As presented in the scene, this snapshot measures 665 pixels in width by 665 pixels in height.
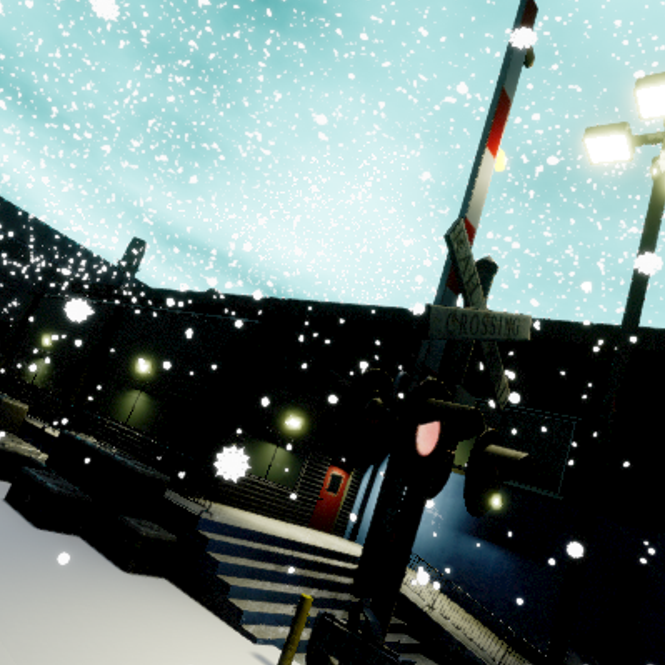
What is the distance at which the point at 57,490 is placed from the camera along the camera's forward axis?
36.2ft

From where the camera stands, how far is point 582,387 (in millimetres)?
17843

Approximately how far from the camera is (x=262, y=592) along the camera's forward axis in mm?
10571

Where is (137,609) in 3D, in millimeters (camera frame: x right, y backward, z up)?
(-3200, -8556, -4520)

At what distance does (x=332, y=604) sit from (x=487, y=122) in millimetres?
11339

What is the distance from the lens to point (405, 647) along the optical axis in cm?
1322

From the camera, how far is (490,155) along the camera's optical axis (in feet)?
15.2

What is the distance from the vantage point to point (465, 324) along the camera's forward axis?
4269 mm

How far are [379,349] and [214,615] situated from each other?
47.0 feet

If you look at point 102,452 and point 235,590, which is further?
point 102,452

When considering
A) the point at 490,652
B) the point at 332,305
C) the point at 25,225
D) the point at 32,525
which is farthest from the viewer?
the point at 25,225

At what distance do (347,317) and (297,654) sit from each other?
49.9 feet

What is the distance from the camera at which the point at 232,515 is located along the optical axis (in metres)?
13.4

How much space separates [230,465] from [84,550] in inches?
434

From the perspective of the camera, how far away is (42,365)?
73.4 ft

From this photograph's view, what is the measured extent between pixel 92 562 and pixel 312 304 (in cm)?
1658

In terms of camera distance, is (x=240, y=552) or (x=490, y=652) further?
(x=490, y=652)

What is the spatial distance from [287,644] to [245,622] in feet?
4.99

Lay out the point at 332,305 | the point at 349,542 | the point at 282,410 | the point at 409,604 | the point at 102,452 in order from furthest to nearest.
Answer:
the point at 332,305 > the point at 349,542 > the point at 282,410 > the point at 409,604 > the point at 102,452

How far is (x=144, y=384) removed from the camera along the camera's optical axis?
17454 mm

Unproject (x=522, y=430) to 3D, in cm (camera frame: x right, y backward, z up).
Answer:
(639, -1843, -334)

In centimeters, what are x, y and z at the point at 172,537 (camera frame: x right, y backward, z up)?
(-337, -1102, -430)
